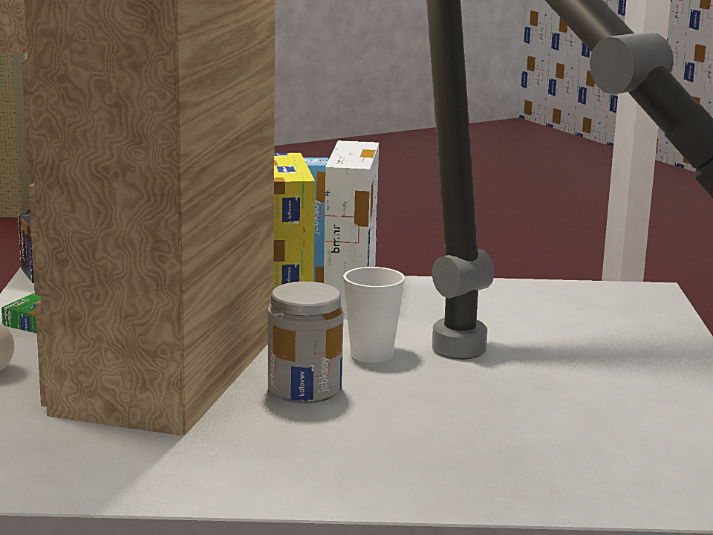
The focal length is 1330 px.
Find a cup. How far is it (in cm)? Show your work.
Position in the image: (373, 311)
Edge pixels: (374, 267), (374, 362)
Apparent size = 362 − 267 = 95 px
True size ≈ 12.3 cm
Distance = focal length × true size / apparent size = 1330 × 12.3 / 95 = 172.2 cm
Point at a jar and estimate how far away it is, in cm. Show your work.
Position in the image: (305, 342)
Edge pixels: (304, 403), (306, 282)
Apparent size = √((306 − 304)² + (403 − 282)²) = 121 px
True size ≈ 14.3 cm
Distance = focal length × true size / apparent size = 1330 × 14.3 / 121 = 157.2 cm
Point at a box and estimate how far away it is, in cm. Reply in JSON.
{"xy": [350, 211], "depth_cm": 176.7}
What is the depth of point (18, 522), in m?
1.294
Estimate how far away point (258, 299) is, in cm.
166.4
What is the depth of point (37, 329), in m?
1.479
